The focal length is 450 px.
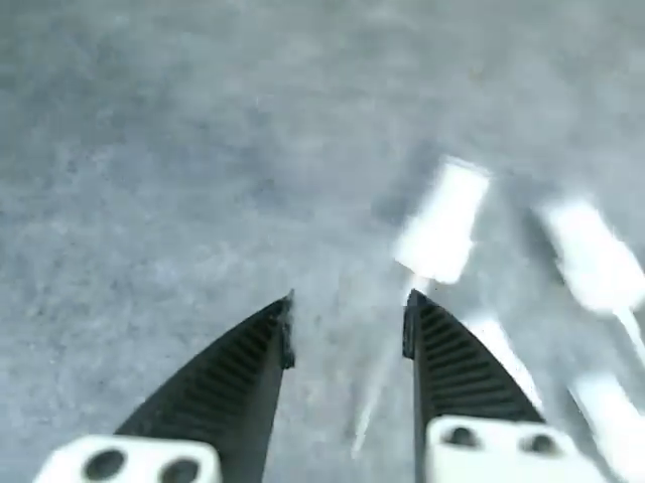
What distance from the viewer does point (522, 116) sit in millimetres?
152

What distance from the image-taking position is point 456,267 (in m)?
0.170

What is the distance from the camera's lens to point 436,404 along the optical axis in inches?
3.44

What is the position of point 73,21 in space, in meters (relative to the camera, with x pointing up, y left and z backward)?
(0.074, 0.084, -0.155)

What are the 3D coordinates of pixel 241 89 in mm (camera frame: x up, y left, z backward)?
(52, 28, -157)

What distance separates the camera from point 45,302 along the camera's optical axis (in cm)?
19.1

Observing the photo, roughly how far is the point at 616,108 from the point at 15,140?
8.29 inches

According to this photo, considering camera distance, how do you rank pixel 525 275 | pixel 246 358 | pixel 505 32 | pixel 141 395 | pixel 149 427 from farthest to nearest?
pixel 141 395, pixel 525 275, pixel 505 32, pixel 246 358, pixel 149 427

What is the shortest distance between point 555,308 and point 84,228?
18.3cm

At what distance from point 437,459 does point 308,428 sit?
0.451 feet

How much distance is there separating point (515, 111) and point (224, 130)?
0.326ft

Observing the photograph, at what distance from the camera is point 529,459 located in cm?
7.3

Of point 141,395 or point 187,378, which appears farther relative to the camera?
point 141,395

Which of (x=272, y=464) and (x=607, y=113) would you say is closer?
(x=607, y=113)

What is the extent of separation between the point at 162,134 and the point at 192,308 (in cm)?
6.9

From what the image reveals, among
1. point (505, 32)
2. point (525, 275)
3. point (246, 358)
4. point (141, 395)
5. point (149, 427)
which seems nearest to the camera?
point (149, 427)

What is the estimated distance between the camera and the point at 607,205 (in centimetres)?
15.8

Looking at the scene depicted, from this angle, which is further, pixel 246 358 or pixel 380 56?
pixel 380 56

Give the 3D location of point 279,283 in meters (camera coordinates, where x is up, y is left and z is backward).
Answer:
(-0.017, 0.017, -0.179)

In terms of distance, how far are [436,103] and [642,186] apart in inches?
3.00

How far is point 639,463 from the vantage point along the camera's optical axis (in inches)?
6.64

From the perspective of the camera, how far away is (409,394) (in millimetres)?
190

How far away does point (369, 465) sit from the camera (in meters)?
0.203
